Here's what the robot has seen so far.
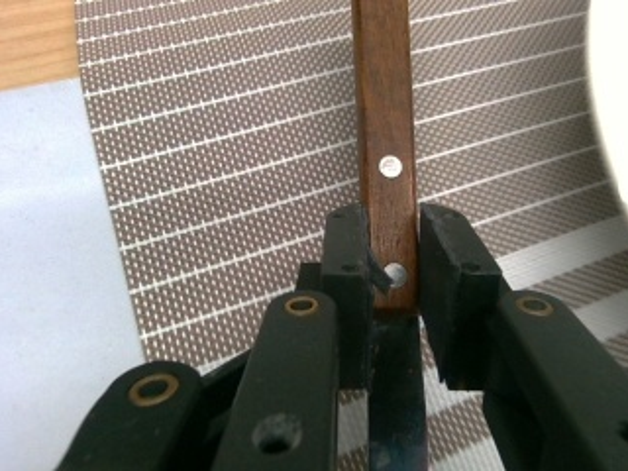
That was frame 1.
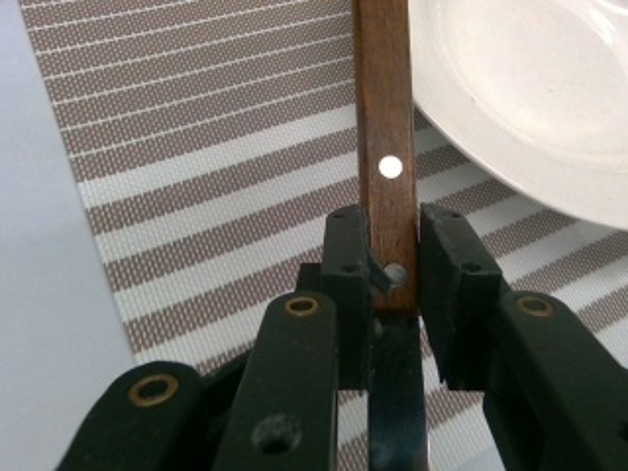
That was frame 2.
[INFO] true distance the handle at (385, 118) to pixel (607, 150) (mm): 151
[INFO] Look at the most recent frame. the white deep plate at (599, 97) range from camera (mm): 203
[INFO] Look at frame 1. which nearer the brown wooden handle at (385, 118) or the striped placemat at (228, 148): brown wooden handle
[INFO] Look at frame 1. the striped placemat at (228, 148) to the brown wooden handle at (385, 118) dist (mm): 55
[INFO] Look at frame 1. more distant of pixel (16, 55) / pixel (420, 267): pixel (16, 55)
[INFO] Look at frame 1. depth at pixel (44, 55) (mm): 162
